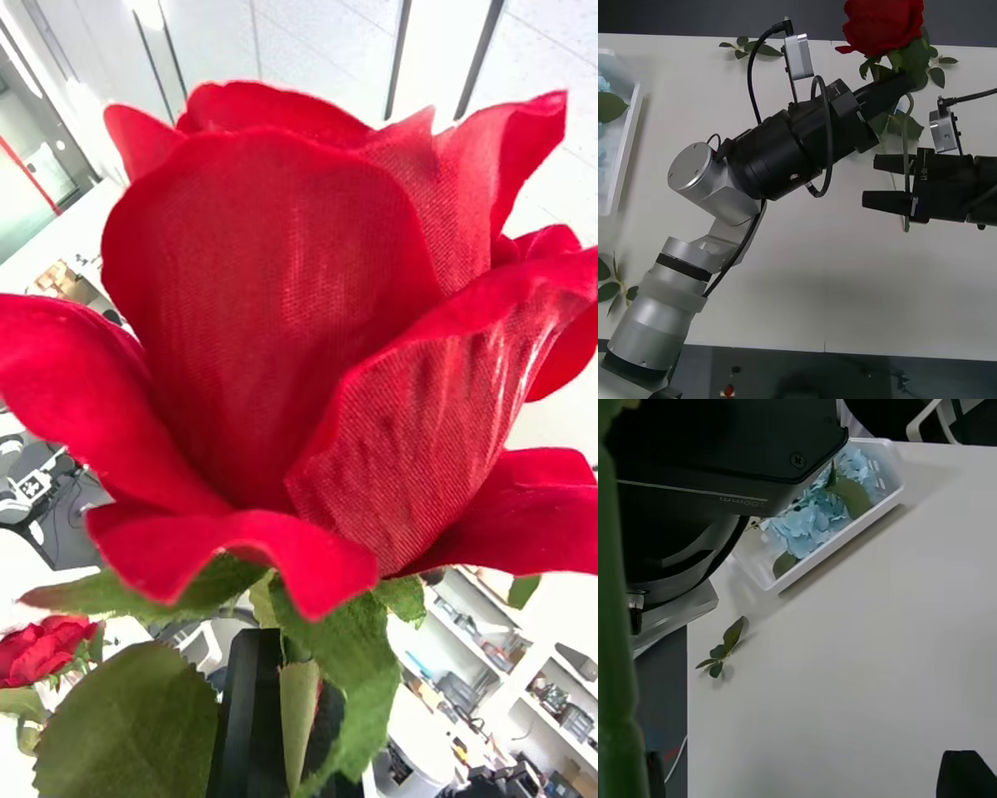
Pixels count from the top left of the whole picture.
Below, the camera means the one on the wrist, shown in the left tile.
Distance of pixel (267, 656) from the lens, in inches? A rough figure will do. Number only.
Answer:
4
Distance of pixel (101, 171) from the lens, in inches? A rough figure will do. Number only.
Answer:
255
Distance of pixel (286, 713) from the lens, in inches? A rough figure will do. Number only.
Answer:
3
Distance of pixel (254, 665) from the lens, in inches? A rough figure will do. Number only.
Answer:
4
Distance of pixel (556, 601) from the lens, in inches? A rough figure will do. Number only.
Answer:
186
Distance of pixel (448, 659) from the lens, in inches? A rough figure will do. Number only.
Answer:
189
